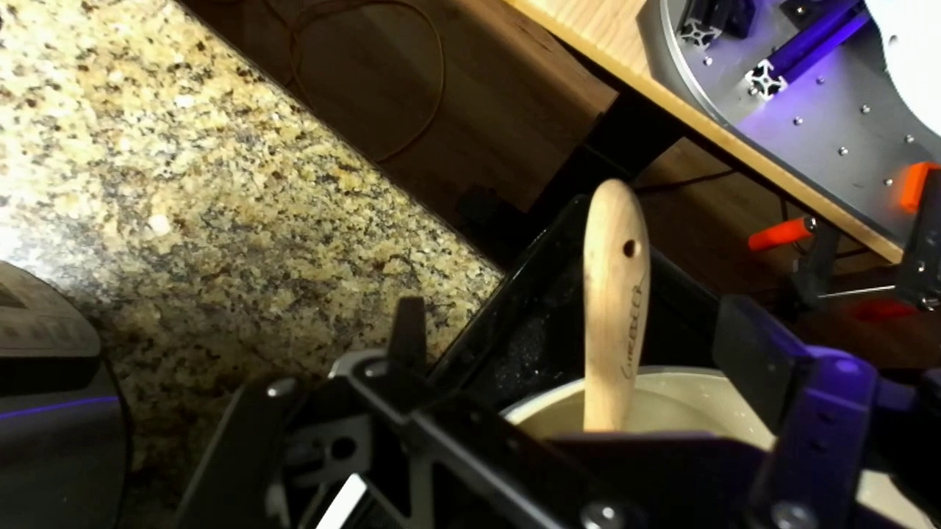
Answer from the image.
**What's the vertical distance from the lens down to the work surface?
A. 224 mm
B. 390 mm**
B.

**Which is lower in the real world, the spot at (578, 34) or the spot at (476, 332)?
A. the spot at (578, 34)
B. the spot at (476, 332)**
A.

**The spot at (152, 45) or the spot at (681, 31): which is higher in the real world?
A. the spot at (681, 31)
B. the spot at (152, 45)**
A.

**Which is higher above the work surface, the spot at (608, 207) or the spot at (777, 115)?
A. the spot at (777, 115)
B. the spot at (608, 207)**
B.

